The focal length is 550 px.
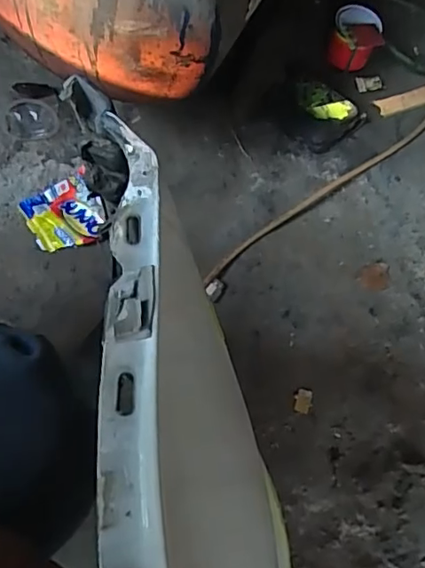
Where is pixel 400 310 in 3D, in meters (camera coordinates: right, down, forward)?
(0.240, 0.032, 0.712)

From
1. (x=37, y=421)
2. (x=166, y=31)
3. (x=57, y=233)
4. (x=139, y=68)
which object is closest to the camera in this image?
(x=37, y=421)

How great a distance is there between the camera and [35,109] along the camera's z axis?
727 mm

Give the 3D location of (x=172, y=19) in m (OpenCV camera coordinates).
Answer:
(-0.035, -0.227, 0.450)

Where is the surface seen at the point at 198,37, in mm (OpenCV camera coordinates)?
(-13, -221, 473)

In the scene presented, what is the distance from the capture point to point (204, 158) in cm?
78.7

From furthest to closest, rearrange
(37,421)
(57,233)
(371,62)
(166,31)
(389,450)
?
(371,62) > (57,233) > (389,450) > (166,31) > (37,421)

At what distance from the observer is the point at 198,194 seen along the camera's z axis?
2.485ft

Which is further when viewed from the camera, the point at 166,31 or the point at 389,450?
the point at 389,450

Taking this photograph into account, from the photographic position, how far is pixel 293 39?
0.745 m

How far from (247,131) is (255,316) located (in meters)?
0.280

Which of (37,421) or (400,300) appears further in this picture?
(400,300)

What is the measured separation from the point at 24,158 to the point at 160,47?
1.106 ft

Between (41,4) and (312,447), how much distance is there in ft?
1.768

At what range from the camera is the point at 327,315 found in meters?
0.713

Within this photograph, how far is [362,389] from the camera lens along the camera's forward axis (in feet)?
2.222

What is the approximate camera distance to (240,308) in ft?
2.325

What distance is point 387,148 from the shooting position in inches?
30.49

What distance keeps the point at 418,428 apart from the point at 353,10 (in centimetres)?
57.2

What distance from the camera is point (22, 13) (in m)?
0.491

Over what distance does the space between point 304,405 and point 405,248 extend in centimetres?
25.3

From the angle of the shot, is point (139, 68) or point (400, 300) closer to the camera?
point (139, 68)

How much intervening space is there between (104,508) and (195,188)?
63.8 cm
